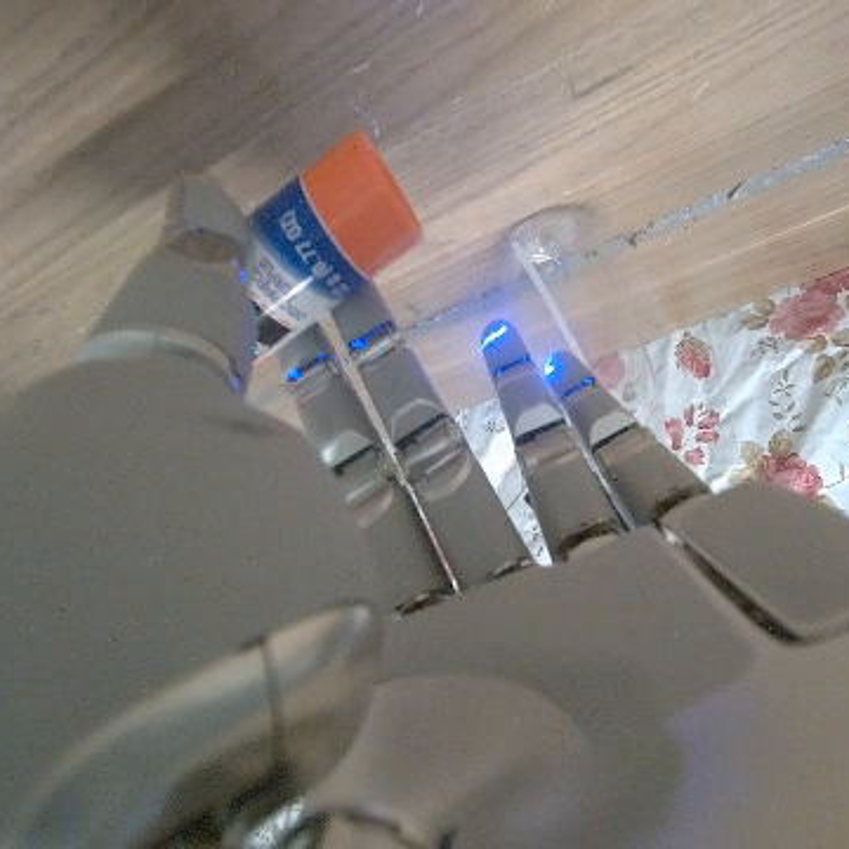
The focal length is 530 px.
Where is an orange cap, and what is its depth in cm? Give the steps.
Pixel: (354, 192)
Endpoints: (328, 227), (397, 181)
Size in pixels = √((397 − 328)² + (227 − 181)²) = 83 px
Physical size ≈ 1.8 cm
Depth = focal length × physical size / size in pixels = 530 × 1.8 / 83 = 11.5 cm
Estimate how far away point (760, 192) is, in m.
0.304
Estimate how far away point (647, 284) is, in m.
0.395
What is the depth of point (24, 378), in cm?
27.3
